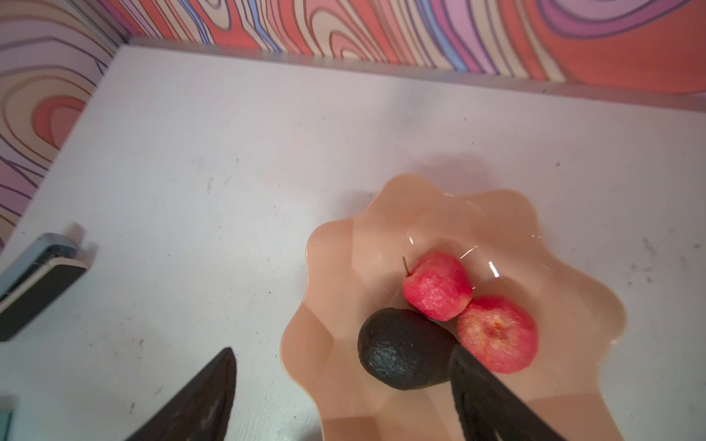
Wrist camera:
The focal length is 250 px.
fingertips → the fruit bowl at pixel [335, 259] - 6 in.
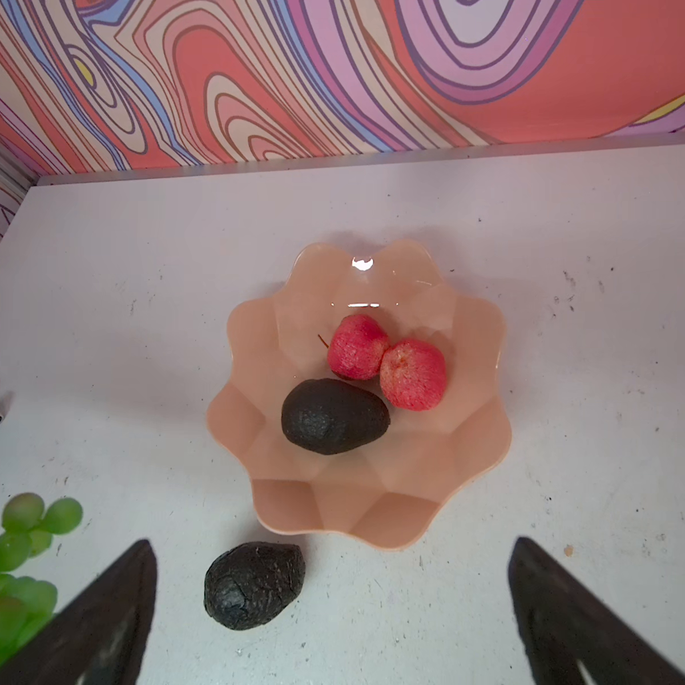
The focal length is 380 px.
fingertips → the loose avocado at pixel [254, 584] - 9 in.
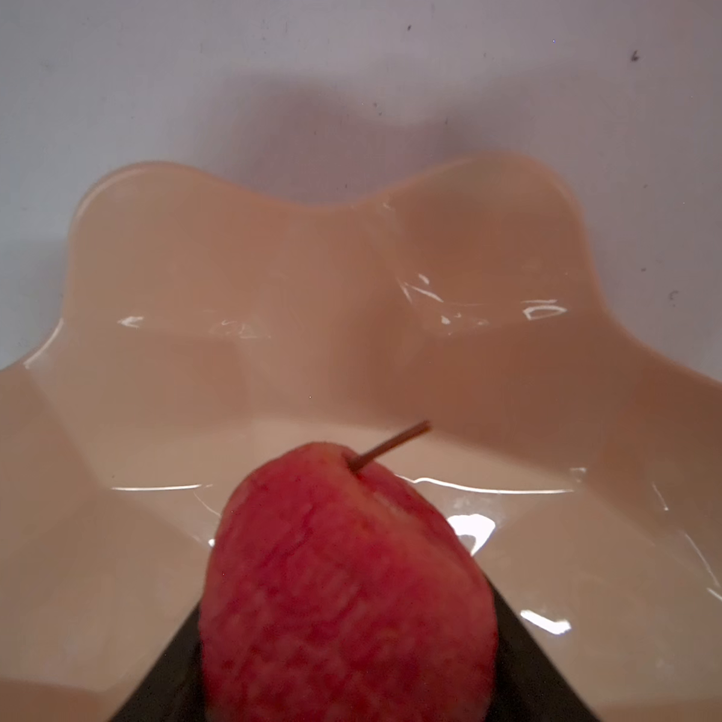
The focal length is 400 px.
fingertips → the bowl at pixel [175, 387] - 3 in.
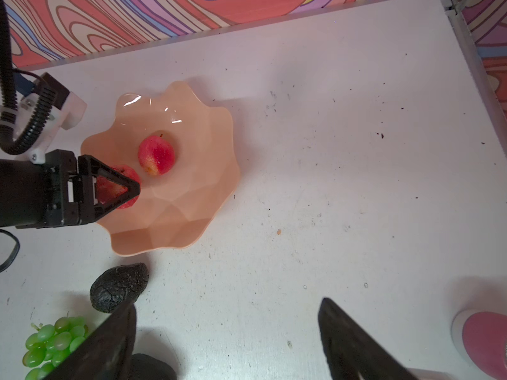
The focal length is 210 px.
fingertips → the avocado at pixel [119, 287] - 10 in.
